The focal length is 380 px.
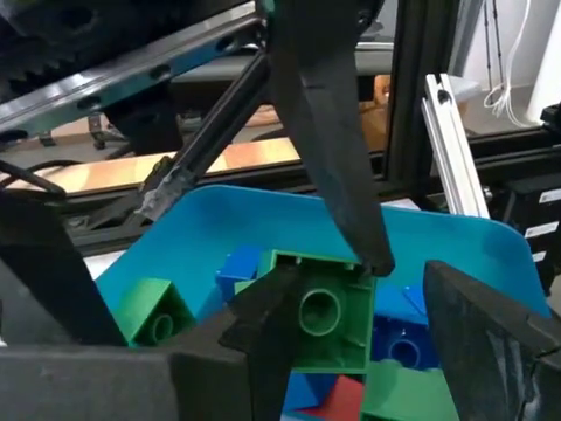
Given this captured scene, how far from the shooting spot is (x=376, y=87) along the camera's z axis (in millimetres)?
584

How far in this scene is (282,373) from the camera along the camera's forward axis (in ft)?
0.27

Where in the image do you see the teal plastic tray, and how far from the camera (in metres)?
(473, 239), 0.192 metres

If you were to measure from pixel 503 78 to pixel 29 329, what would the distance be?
330.6 cm

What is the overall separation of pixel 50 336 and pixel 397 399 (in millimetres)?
99

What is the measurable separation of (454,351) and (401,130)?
0.25m

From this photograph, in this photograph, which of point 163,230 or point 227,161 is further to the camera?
point 227,161

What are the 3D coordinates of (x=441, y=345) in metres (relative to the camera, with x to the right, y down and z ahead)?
(0.039, 0.033, 0.089)

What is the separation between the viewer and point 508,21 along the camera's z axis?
252.3cm

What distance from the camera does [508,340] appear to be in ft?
0.20

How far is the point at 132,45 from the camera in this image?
109mm

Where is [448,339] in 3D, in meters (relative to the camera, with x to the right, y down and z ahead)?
(0.039, 0.030, 0.084)

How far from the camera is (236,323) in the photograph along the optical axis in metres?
0.07

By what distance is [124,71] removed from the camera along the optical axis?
4.32 inches

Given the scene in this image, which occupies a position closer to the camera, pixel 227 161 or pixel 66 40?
pixel 66 40

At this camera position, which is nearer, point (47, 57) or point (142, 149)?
point (47, 57)

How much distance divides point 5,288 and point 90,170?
357 mm

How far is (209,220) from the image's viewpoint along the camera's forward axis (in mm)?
229
